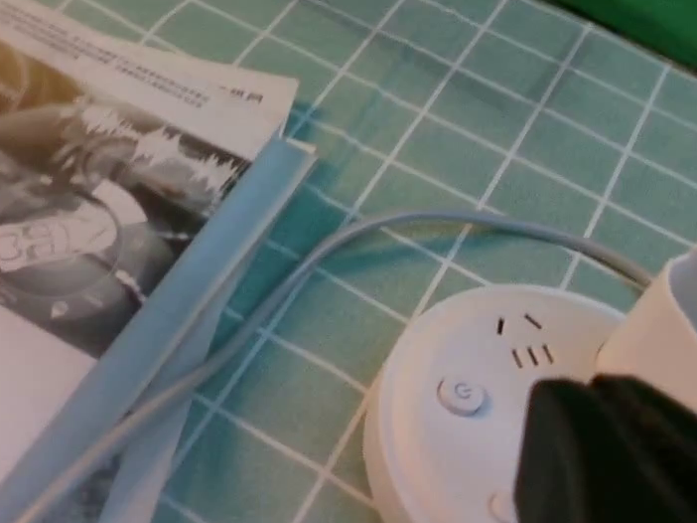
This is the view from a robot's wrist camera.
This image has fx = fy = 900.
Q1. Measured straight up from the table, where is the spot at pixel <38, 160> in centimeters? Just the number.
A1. 3.9

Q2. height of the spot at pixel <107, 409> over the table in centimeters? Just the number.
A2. 2.8

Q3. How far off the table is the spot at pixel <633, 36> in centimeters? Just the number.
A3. 0.0

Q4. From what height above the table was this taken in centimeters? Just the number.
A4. 31.4

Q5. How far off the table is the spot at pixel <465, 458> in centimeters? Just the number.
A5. 3.3

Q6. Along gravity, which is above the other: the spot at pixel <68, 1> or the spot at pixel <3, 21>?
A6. spot at pixel <3, 21>

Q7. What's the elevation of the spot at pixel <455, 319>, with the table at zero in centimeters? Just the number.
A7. 3.0

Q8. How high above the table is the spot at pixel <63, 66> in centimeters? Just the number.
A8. 3.9

